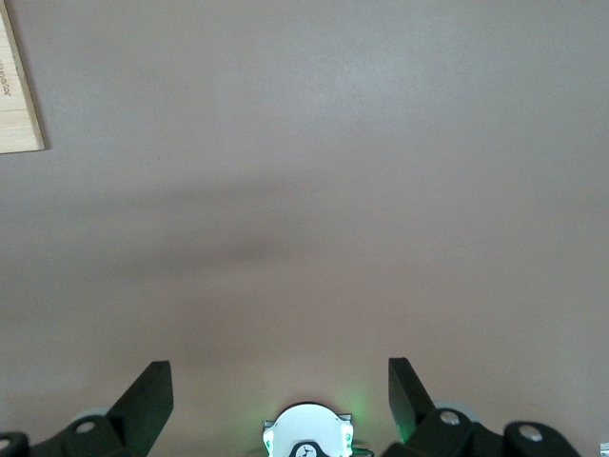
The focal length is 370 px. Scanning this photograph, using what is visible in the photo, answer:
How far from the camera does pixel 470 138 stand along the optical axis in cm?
60.8

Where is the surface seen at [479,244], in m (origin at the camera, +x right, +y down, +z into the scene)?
(0.310, 0.026, 0.660)

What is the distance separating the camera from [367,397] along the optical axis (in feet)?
2.46

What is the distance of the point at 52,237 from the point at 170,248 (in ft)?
0.68

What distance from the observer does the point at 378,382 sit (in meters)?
0.74

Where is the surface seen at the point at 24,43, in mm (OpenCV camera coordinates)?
(-433, -286, 560)

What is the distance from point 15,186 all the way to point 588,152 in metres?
0.97

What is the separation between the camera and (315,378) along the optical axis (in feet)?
2.41

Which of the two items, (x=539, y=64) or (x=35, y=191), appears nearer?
(x=539, y=64)

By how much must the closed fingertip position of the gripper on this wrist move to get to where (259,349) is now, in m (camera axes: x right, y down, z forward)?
(-0.082, 0.173, 0.551)

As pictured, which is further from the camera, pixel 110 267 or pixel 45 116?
pixel 110 267

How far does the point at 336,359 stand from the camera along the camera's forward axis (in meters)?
0.72

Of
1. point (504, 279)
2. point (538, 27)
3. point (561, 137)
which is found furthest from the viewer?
point (504, 279)

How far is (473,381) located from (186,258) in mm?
614

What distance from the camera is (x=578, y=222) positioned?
650 mm

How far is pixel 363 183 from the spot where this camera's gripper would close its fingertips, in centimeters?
49.5

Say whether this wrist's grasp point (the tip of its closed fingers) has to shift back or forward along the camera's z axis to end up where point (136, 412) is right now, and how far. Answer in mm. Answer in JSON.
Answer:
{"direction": "back", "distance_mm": 47}

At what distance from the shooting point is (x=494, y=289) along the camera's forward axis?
685 mm

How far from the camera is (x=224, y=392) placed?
74.1cm

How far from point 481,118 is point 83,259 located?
0.73m

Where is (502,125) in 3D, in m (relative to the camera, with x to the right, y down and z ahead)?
(0.323, -0.173, 0.603)

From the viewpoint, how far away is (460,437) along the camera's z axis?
0.10m

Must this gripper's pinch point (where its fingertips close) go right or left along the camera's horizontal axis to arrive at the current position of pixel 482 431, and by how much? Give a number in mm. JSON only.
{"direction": "right", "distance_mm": 61}

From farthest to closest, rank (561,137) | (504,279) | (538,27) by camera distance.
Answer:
(504,279), (561,137), (538,27)

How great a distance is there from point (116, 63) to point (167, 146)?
14.4 centimetres

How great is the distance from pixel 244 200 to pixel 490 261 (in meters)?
0.46

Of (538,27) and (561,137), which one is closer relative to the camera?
(538,27)
